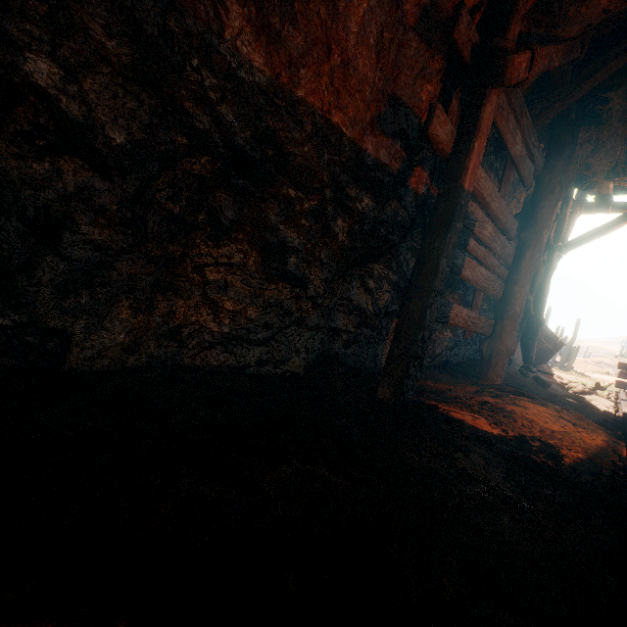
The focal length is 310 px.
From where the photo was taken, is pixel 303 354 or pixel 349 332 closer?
pixel 303 354

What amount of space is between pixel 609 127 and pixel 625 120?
0.54ft

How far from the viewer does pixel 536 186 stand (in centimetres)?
438

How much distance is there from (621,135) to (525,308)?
2904 mm

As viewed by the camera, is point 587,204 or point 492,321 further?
point 587,204

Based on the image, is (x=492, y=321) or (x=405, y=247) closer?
(x=405, y=247)

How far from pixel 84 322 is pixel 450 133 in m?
2.90

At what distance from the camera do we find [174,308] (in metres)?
2.19

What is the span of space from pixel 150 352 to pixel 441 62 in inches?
127

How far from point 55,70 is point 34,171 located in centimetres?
45

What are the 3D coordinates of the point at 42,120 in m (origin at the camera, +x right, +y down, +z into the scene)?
(-1.19, -0.85, 1.38)

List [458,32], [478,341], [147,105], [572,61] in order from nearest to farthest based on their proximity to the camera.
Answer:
[147,105] < [458,32] < [572,61] < [478,341]

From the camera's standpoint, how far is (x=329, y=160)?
240cm

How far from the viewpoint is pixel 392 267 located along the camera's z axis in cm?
351

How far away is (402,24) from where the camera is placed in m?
2.39

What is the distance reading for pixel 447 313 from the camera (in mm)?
3328

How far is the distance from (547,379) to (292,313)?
610 centimetres

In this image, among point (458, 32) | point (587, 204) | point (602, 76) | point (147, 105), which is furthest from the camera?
point (587, 204)

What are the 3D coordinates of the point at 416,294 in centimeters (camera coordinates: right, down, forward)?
(88, -16, 266)

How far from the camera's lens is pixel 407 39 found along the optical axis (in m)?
2.46

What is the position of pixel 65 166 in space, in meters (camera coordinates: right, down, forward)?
(-1.16, -0.69, 1.46)

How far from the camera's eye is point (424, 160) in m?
3.02

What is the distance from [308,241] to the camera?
2619mm
